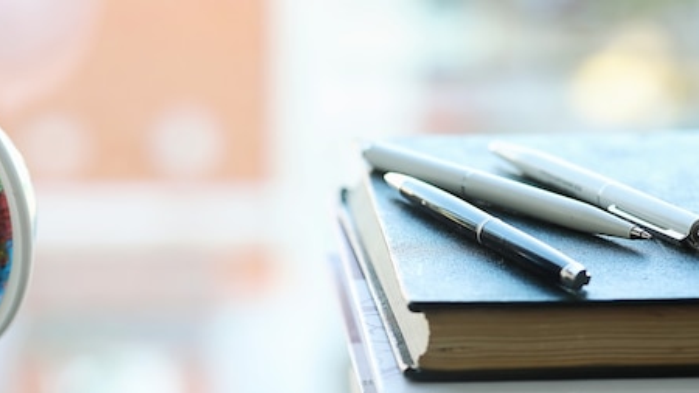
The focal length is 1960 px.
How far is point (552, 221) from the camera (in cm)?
76.7
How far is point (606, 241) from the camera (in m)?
0.748
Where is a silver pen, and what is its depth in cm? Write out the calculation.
Position in the image: (502, 193)
Edges: (365, 149), (648, 236)
Size in pixels = √((648 - 365)² + (236 - 149)²) = 296 px
Real size ≈ 11.9 cm
Depth = focal length · real size / size in pixels = 1960 · 11.9 / 296 = 78.8 cm
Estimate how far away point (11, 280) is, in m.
0.840
